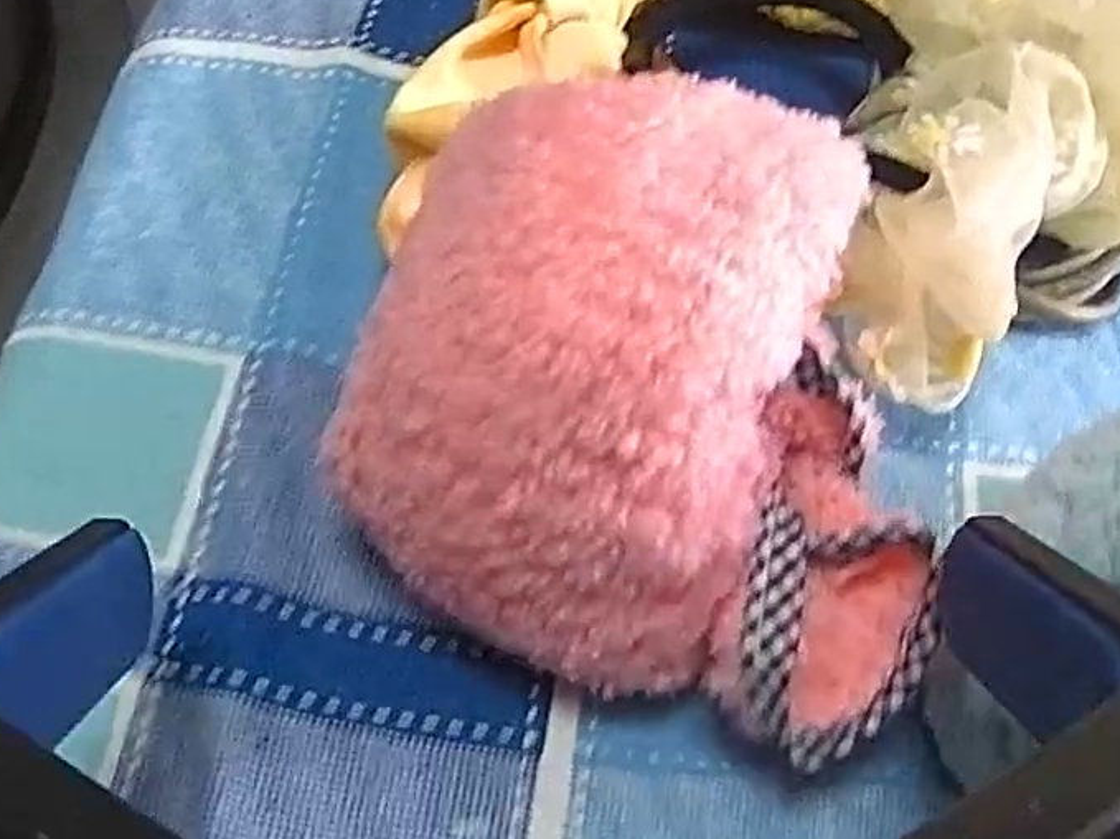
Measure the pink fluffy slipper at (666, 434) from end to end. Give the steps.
Actual span ~ 7.8 cm
Edges: (575, 690), (784, 104)
Apparent span = sqrt((784 - 575)**2 + (690 - 104)**2) = 622 px
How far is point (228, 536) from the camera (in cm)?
17.6
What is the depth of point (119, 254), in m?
0.210
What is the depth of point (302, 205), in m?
0.219
